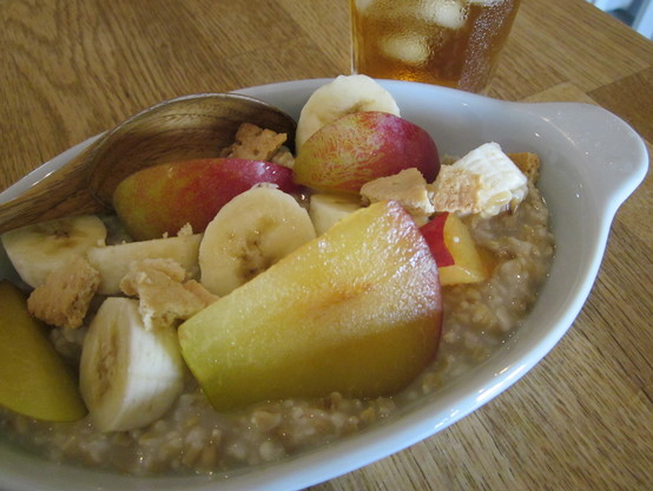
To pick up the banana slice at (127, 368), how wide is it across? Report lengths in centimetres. Best guess: 3.0 centimeters.
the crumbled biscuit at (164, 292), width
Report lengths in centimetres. About 2.0 centimeters across.
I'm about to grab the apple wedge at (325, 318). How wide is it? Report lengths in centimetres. About 3.6 centimeters.
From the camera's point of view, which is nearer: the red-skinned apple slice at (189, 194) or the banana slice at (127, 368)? Pretty sure it's the banana slice.
